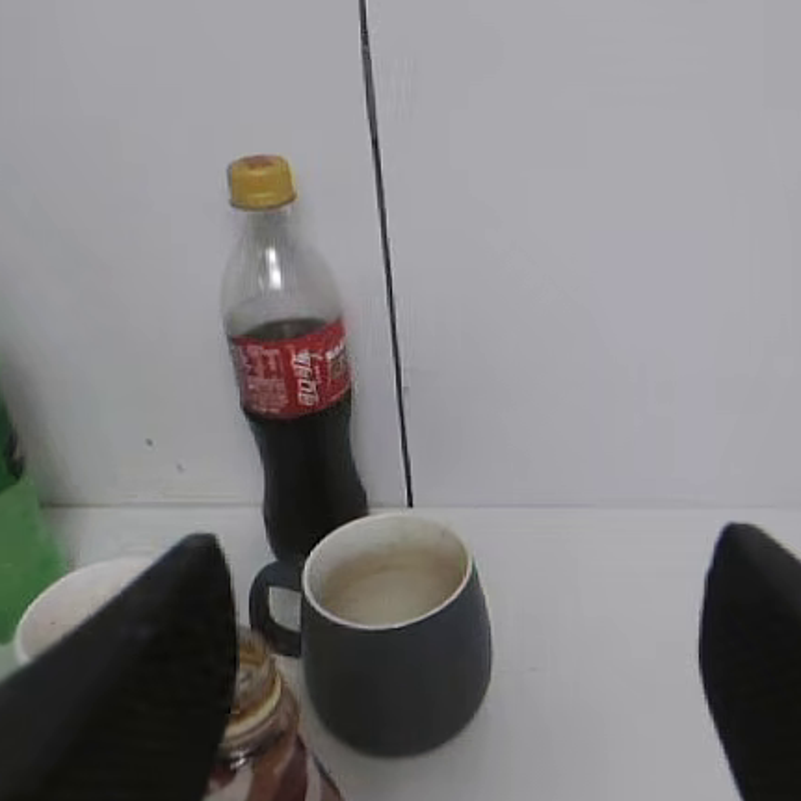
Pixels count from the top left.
1. Hit the handle from its right side, as seen in the image: would it move toward the picture's middle?
A. yes B. no
B. no
2. If a banner gradually covered the image from the bottom up, which of the handle or the bottle at [281, 307] would be hidden first?
A. the bottle B. the handle
B. the handle
3. From the camera's own point of view, is the handle toward its right or left?
A. left B. right
A. left
